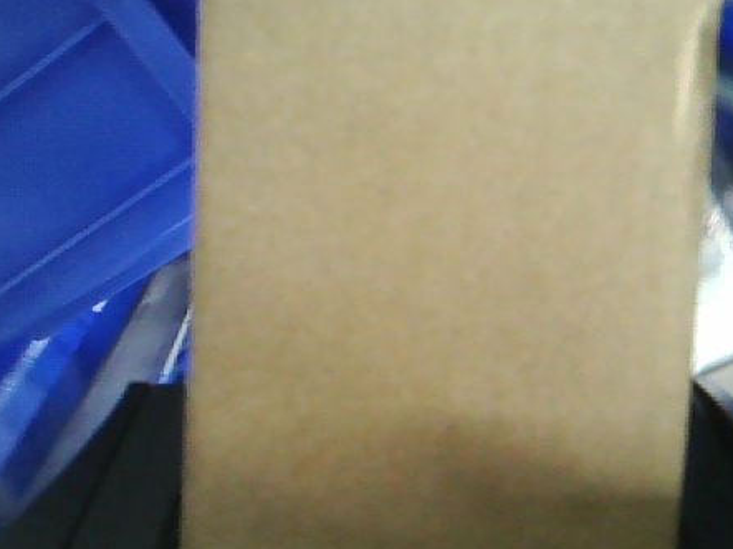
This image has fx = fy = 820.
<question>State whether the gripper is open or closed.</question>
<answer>The gripper looks at least partly open, with its dark fingers set wide apart on either side of the view.</answer>
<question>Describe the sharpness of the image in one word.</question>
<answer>Blurry</answer>
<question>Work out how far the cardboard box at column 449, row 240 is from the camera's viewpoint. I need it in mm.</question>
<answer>81mm</answer>
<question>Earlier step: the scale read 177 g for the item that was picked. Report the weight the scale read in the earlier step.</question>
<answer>177 g</answer>
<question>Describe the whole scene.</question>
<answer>A plain brown cardboard surface, likely a box, fills the middle of the view from top to bottom. Blue plastic, like a bin or crate, is visible on the left, with some blurry blue and whitish items on the right. Dark shapes that look like gripper fingers sit at the lower left and lower right edges.</answer>
